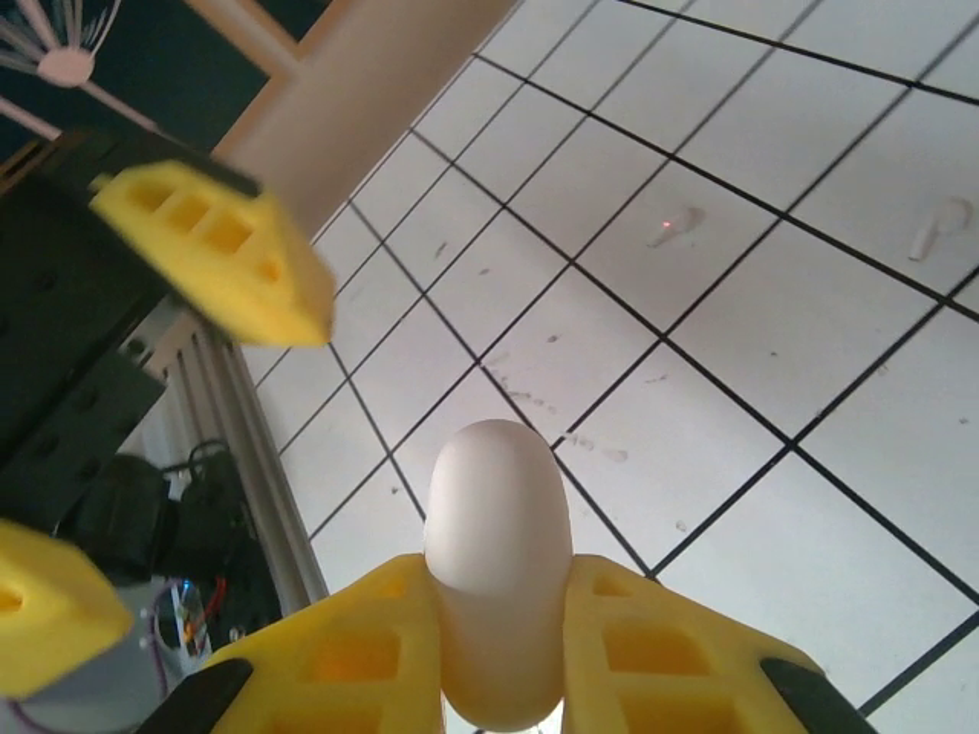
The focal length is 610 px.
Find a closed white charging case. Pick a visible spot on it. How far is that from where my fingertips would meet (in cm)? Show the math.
Where the fingertips would meet: at (502, 596), depth ~ 9.3 cm
Closed white charging case: at (493, 535), depth ~ 8.1 cm
Ahead = object depth - fingertip depth = 8.1 - 9.3 = -1.2 cm
Right of the fingertips ~ -0.1 cm
Down from the fingertips ~ -1.3 cm
Distance = sqrt(ahead**2 + right**2 + down**2) = sqrt((-1.2)**2 + (-0.1)**2 + (-1.3)**2) = 1.8 cm
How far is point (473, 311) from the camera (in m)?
0.476
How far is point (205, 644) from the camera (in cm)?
48.7
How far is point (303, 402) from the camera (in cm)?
55.7
